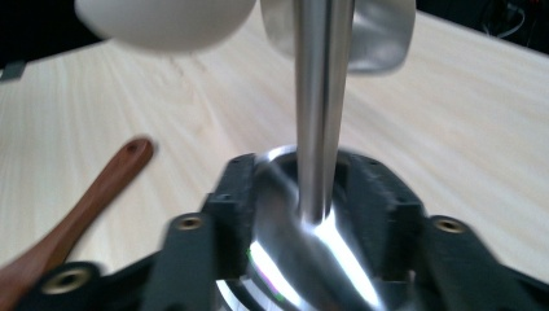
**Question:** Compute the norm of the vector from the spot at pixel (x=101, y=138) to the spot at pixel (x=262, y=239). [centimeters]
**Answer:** My estimate is 19.2 cm.

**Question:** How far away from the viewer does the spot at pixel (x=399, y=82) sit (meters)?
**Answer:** The camera is 0.290 m from the spot at pixel (x=399, y=82).

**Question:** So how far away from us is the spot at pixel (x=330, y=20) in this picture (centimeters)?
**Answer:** 7.9 cm.

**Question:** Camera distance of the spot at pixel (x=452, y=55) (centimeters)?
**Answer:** It's 31.9 cm away.

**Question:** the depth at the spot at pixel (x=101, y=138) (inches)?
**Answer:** 10.3 in, roughly.

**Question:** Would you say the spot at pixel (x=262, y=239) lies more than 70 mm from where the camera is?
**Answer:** Yes.

